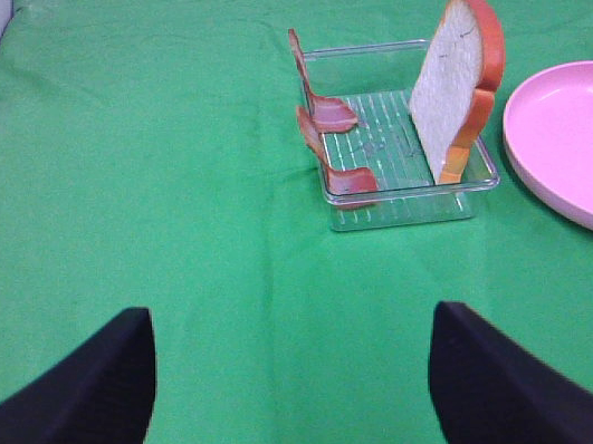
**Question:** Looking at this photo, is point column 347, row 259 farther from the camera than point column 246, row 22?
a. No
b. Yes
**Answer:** a. No

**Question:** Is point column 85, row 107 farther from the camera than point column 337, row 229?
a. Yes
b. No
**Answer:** a. Yes

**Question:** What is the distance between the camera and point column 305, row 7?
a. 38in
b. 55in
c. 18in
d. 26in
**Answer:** d. 26in

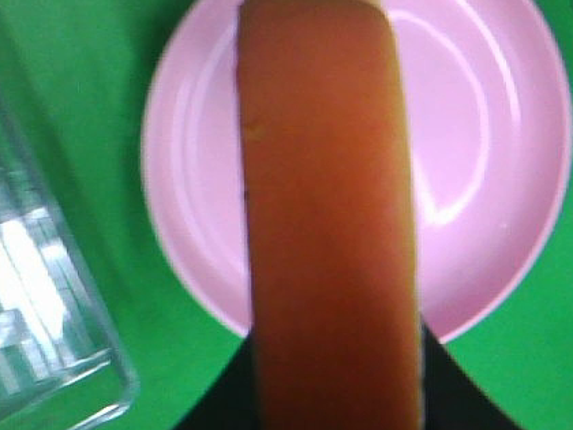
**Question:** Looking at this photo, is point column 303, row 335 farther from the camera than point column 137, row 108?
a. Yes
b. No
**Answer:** b. No

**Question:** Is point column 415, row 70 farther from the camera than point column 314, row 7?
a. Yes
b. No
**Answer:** a. Yes

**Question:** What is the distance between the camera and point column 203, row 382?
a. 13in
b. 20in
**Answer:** a. 13in

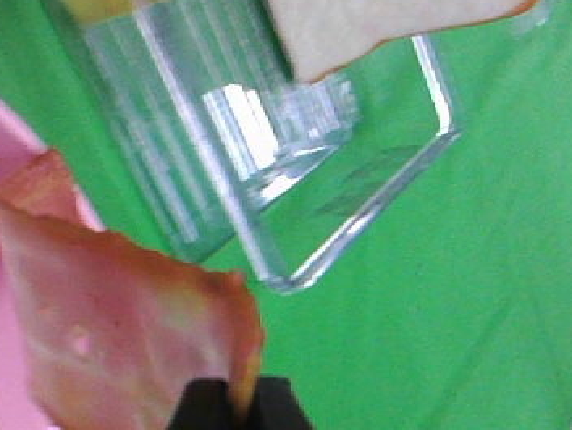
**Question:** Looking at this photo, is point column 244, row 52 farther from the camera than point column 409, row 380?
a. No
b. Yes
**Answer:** a. No

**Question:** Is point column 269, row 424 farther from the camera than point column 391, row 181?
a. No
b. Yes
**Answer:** a. No

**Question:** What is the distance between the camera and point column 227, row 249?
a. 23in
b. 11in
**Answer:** b. 11in

